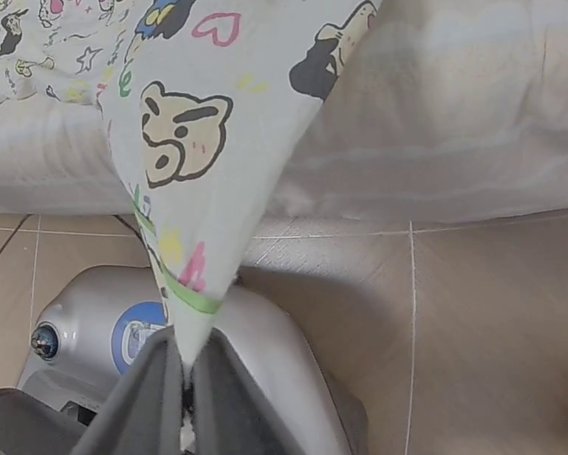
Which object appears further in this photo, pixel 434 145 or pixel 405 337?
pixel 405 337

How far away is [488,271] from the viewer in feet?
1.791

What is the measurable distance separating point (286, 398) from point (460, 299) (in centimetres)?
30.5

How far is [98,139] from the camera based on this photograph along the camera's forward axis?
10.03 inches

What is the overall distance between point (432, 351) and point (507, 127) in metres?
0.427

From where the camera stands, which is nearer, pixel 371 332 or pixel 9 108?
pixel 9 108

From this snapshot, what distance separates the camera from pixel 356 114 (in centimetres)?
21.0

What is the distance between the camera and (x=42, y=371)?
1.418 ft

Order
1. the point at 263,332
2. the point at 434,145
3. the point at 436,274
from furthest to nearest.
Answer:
the point at 436,274 → the point at 263,332 → the point at 434,145

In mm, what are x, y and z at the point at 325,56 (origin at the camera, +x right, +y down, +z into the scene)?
(15, -53, 115)

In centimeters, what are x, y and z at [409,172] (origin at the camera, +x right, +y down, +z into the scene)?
(8.6, -3.5, 26.4)

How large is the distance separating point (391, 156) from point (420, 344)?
40.7cm

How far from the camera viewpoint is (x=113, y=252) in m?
0.743

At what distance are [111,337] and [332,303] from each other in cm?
32.8

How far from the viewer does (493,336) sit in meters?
0.536

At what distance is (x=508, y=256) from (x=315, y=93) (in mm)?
539

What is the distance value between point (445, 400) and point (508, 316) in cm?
14.2

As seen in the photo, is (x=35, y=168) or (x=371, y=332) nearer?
(x=35, y=168)

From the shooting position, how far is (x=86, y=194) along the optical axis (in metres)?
0.359

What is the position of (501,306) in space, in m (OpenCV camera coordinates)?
(0.308, 0.119, 0.538)

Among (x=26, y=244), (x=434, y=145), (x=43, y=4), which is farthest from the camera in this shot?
(x=26, y=244)

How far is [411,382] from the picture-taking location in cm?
56.1

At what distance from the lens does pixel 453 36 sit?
17.7 centimetres
